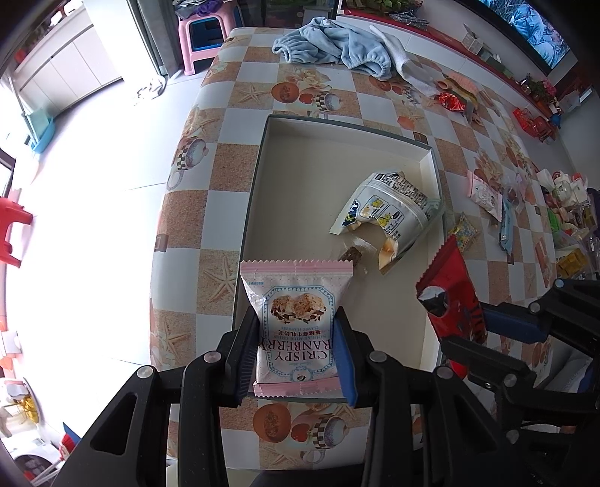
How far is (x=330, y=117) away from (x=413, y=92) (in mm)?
203

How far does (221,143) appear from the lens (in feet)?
0.803

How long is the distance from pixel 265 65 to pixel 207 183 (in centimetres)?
24.4

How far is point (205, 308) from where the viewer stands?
8.30 inches

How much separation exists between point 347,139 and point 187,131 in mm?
207

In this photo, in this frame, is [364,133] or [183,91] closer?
[364,133]

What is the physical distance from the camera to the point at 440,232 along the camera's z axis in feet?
0.708

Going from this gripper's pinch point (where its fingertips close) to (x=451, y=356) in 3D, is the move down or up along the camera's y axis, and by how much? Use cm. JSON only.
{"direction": "down", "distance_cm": 2.1}

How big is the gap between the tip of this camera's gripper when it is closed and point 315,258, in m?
0.104

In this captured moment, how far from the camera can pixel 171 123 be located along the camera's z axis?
889mm

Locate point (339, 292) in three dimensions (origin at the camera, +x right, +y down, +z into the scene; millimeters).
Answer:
(22, 18, 111)

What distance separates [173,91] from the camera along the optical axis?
3.051 ft

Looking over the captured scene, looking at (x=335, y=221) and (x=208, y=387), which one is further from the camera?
(x=335, y=221)

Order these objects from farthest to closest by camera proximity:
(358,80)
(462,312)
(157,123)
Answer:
1. (157,123)
2. (358,80)
3. (462,312)

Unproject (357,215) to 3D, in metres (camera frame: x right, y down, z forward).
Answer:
(0.055, -0.035, 0.193)

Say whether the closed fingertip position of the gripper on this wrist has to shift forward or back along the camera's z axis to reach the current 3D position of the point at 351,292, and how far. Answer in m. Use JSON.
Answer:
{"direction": "forward", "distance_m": 0.093}

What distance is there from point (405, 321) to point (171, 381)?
0.746ft

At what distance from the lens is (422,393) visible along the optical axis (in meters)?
0.062

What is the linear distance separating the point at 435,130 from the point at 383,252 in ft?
0.853

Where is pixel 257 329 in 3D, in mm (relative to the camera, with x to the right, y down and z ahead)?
(-18, 35, 105)

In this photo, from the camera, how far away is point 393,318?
0.724 feet

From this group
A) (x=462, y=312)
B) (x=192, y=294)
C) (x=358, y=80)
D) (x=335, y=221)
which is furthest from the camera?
(x=358, y=80)

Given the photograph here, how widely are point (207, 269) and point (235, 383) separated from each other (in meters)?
0.166

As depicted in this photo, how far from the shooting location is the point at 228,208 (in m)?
0.231

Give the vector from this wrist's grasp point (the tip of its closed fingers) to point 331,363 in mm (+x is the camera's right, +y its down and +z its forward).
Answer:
(19, 20, -24)

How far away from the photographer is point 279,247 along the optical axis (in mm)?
227

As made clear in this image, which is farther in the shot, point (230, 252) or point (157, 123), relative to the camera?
point (157, 123)
